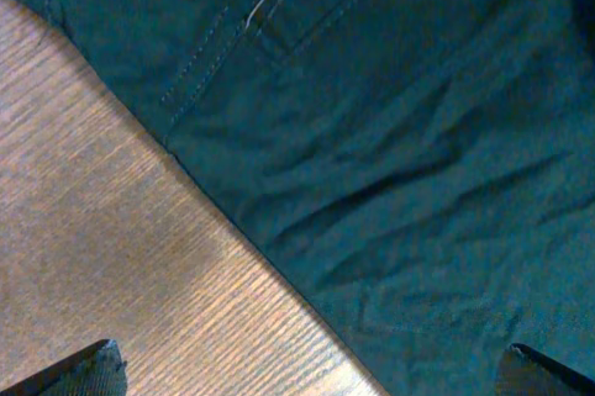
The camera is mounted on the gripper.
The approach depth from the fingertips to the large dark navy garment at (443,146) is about 13.1 cm.
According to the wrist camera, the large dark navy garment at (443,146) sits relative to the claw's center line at 1.9 cm up.
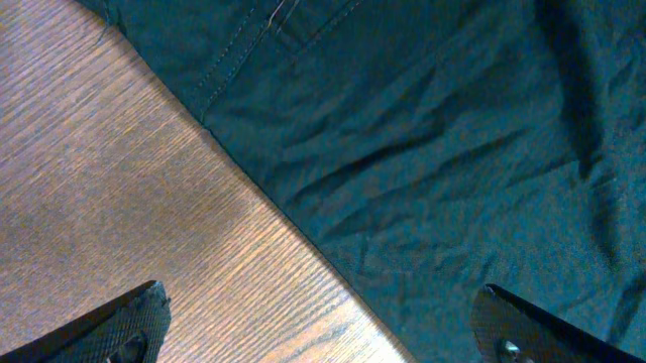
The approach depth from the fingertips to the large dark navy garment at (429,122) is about 13.1 cm.
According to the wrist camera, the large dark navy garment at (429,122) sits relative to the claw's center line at 1.9 cm up.
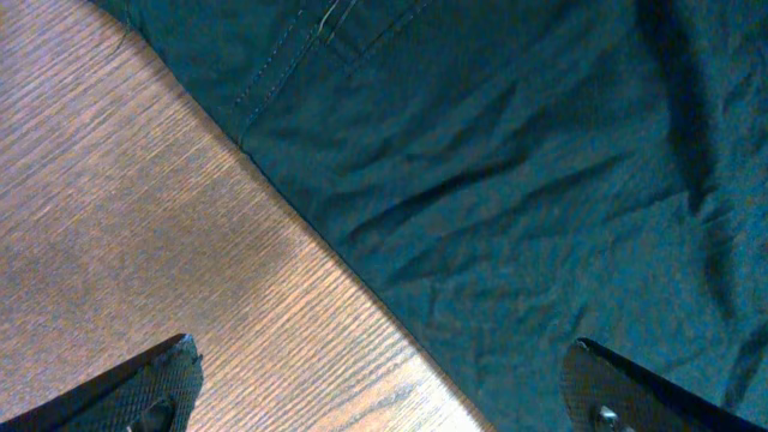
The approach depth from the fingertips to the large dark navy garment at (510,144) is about 13.1 cm.
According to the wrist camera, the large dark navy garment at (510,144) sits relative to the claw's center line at 1.9 cm up.
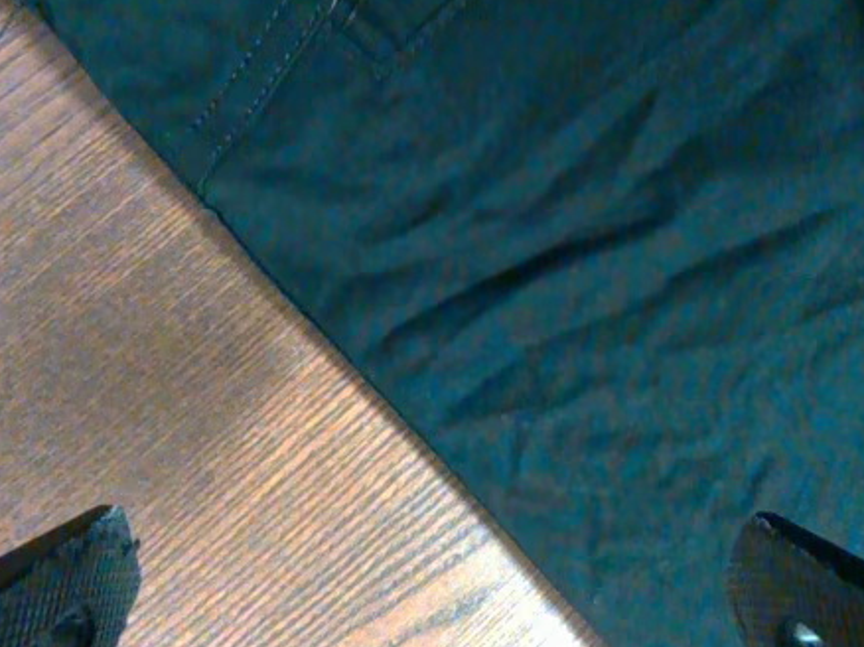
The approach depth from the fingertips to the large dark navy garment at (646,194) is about 13.1 cm.
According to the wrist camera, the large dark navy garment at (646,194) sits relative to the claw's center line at 1.9 cm up.
